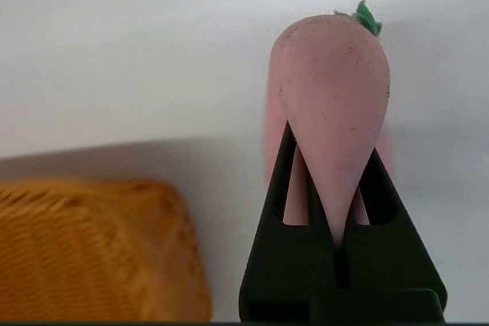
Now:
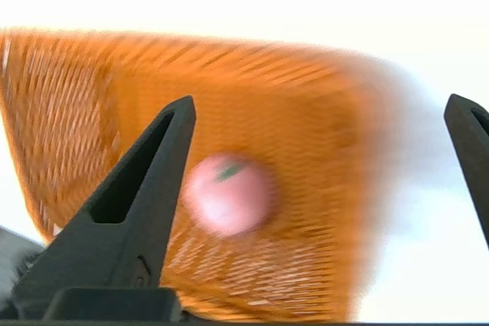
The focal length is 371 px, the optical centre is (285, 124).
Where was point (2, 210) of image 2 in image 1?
out of view
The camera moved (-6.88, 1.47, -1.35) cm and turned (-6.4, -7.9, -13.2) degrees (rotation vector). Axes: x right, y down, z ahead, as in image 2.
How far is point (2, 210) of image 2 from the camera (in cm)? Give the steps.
In image 1: out of view, so can't triangulate
Depth by eye ≈ 55.0 cm
